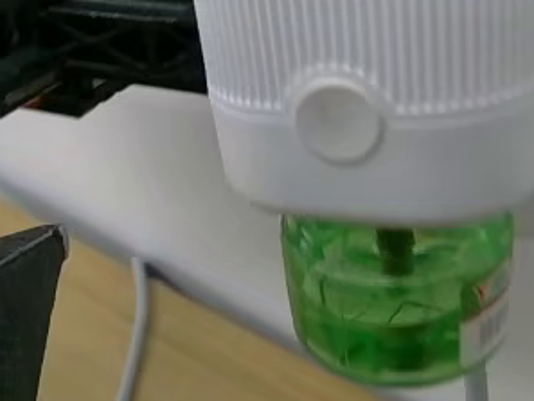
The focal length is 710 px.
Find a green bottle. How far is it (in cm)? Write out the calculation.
Location: (400, 306)
Endpoints: (291, 303), (506, 299)
Apparent size = √((506 - 291)² + (303 - 299)²) = 215 px
Real size ≈ 4.5 cm
Depth = focal length × real size / apparent size = 710 × 4.5 / 215 = 14.9 cm
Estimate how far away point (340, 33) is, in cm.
9.7
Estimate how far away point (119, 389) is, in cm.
40.4
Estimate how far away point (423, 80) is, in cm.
9.7
